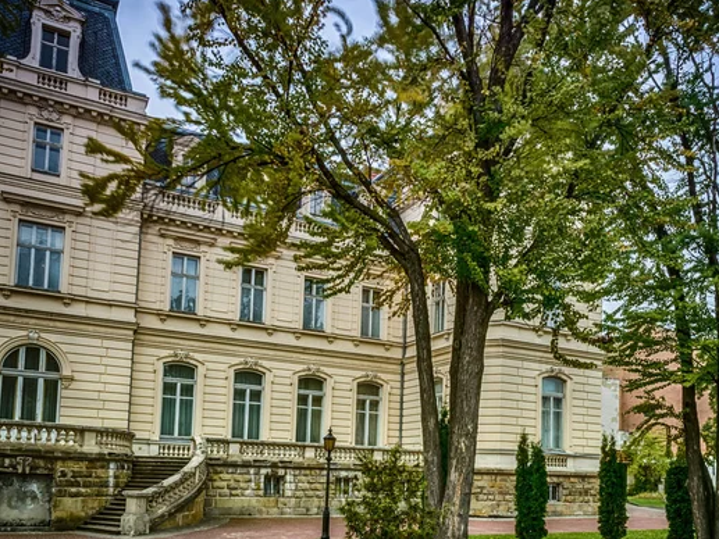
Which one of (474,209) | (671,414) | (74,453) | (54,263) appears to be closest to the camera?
(474,209)

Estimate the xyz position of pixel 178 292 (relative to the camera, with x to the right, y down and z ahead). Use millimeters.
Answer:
(-5800, 737, 27986)

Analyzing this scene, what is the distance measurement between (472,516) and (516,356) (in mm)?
5234

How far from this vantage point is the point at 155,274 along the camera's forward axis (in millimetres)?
27371

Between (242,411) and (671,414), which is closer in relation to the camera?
(671,414)

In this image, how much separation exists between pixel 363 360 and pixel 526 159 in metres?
18.9

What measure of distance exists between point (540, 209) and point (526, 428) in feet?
54.5

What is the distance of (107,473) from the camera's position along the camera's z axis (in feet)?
71.8

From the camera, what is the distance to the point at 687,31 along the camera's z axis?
14662 millimetres

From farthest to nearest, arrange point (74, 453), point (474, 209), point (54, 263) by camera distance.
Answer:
point (54, 263) → point (74, 453) → point (474, 209)

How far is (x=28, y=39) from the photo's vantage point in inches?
996

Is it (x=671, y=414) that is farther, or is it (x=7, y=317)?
(x=7, y=317)

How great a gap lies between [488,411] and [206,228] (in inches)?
429

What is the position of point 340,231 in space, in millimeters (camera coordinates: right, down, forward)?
(-304, -598, 13601)

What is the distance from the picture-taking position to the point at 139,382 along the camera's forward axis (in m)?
26.7

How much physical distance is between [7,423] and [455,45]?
1371 centimetres

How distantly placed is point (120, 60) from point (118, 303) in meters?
7.81

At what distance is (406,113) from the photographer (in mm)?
13895

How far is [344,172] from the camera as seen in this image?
14.0m

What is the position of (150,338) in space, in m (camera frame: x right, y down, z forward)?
(-6.45, 2.13, 26.99)

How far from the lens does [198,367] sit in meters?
27.8

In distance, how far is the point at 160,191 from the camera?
13413 mm
